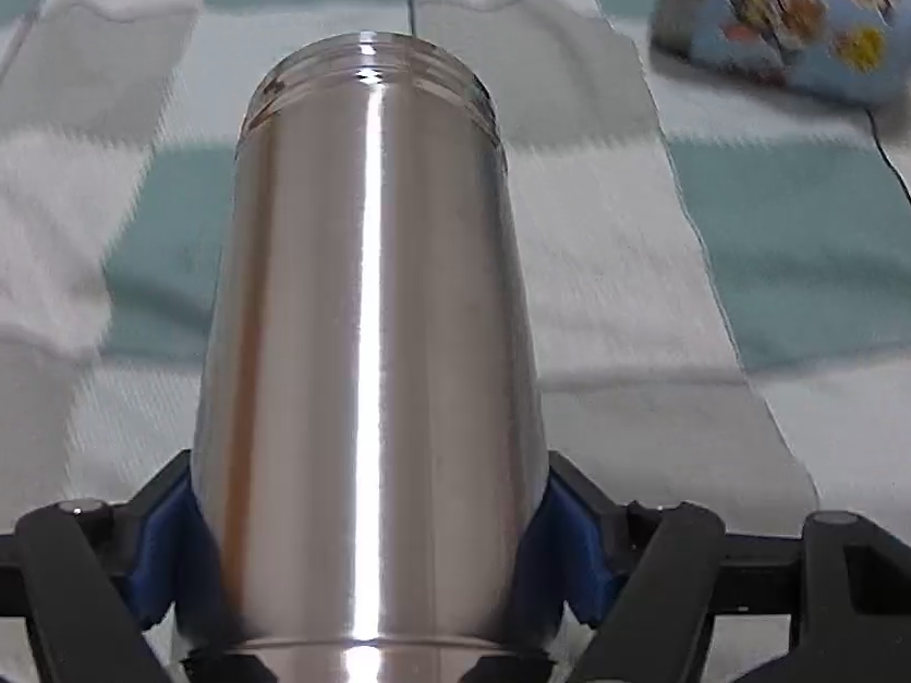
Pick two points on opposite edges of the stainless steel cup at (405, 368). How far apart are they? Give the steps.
Actual size ≈ 5.5 cm
Endpoints: (209, 348), (537, 382)
Size in pixels = √((537 − 209)² + (382 − 348)²) = 330 px
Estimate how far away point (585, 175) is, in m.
0.285
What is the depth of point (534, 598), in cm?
10.8
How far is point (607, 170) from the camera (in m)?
0.286
